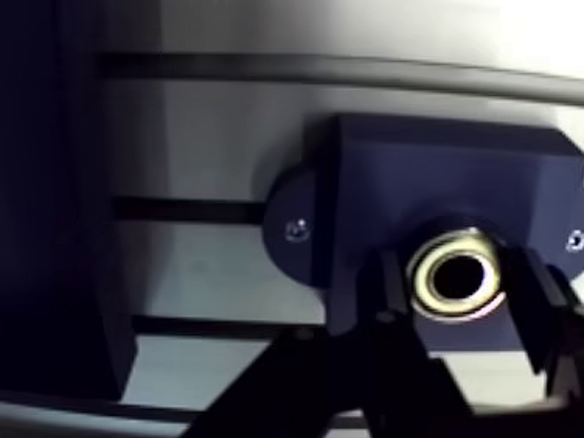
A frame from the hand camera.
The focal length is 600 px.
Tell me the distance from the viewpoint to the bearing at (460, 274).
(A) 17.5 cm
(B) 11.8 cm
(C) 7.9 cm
(A)
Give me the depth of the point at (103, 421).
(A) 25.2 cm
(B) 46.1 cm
(A)
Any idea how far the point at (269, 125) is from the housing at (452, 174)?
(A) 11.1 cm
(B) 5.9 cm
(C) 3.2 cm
(B)
